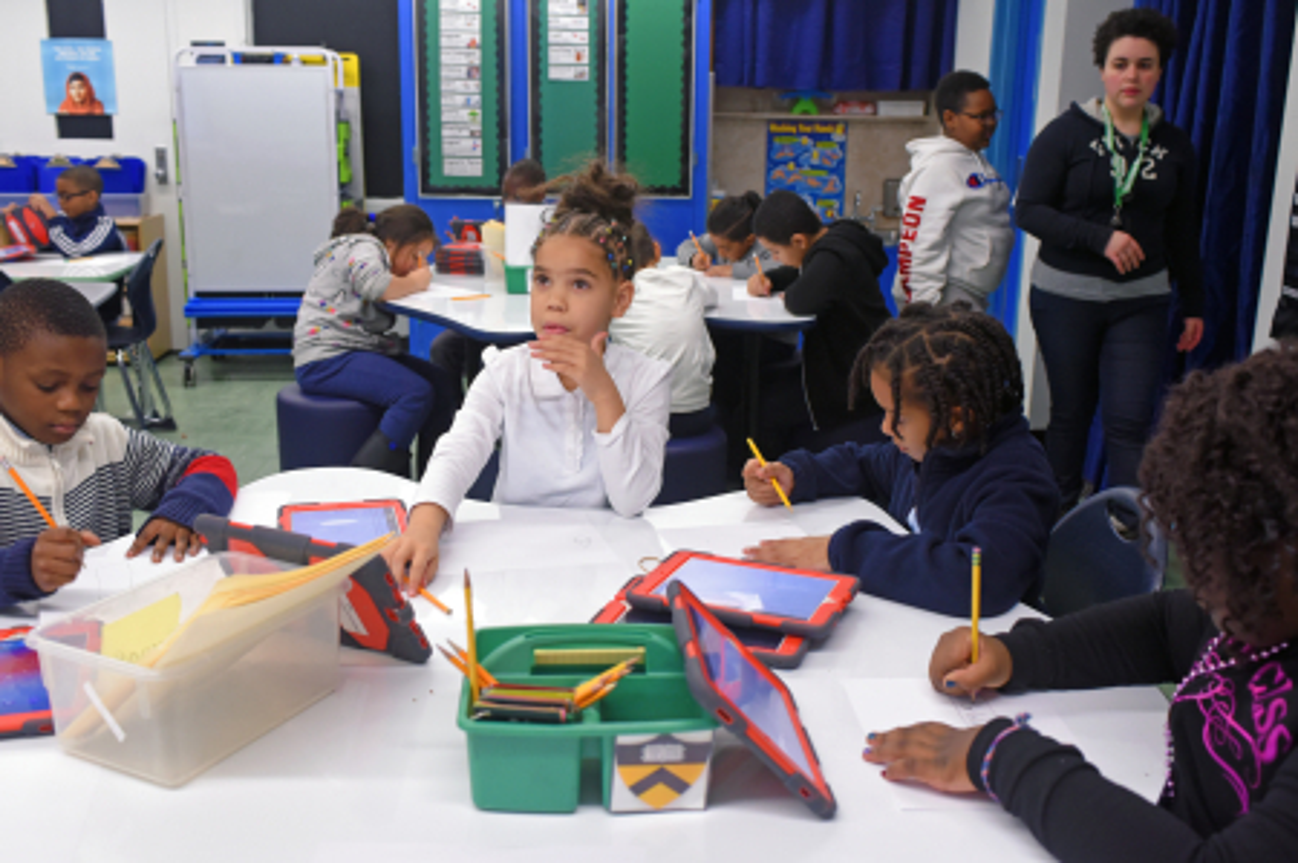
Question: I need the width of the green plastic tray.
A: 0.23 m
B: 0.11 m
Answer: A: 0.23 m

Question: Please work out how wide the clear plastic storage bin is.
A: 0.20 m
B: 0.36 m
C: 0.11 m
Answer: A: 0.20 m

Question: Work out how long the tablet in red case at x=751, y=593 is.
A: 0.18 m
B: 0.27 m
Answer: B: 0.27 m

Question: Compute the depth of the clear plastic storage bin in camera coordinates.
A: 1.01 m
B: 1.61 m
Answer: B: 1.61 m

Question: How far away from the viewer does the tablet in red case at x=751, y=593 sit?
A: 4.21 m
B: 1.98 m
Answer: B: 1.98 m

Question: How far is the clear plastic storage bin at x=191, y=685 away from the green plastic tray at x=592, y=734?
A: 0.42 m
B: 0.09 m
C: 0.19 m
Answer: A: 0.42 m

